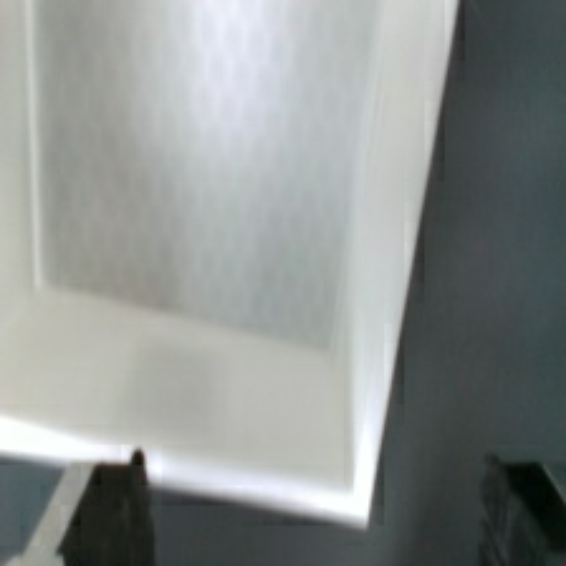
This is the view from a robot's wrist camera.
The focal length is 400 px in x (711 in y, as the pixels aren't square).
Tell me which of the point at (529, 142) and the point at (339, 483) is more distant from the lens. point at (529, 142)
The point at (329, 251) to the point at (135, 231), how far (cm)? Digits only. 6.2
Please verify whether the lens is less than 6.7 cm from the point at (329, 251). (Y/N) N
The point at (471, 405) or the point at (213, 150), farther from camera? point at (471, 405)
